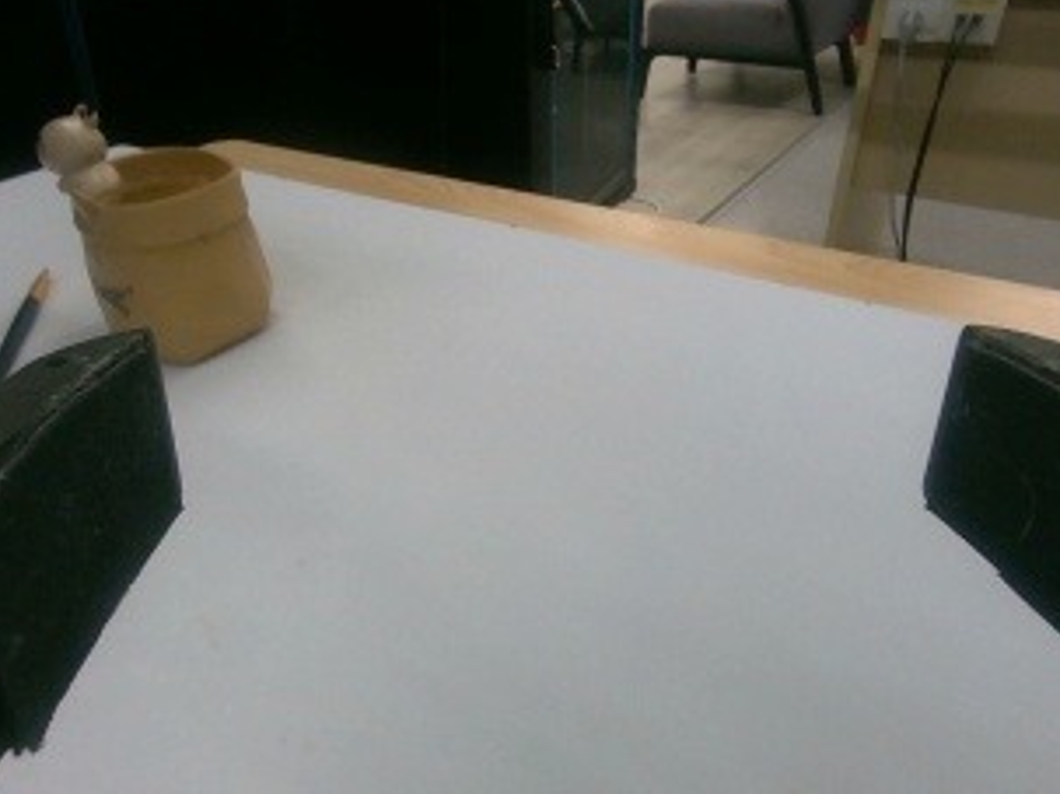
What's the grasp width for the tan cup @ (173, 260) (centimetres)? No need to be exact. roughly 7 centimetres
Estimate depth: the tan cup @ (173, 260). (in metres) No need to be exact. roughly 0.32 metres
